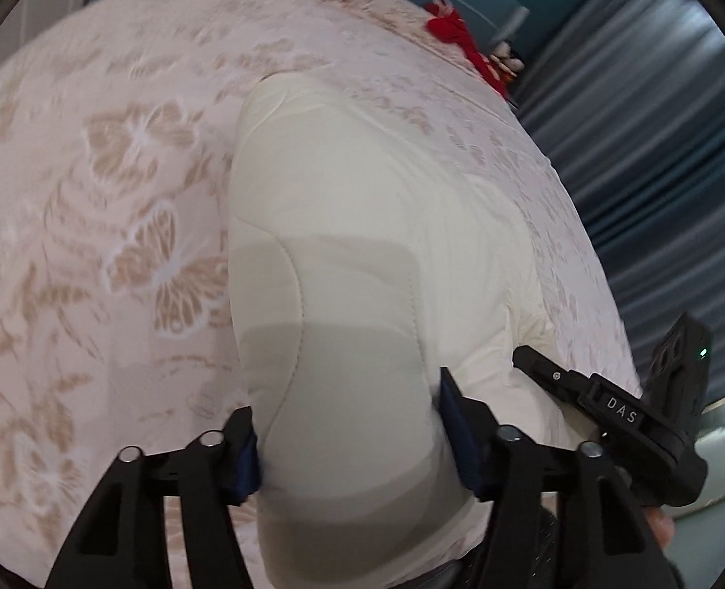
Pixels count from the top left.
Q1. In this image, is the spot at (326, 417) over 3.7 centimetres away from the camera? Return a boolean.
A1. true

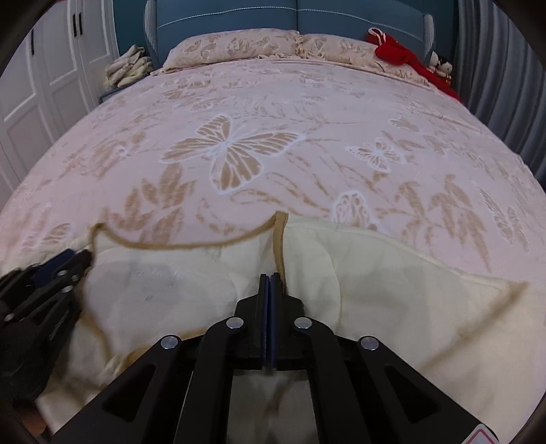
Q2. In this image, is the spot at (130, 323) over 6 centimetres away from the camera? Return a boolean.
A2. true

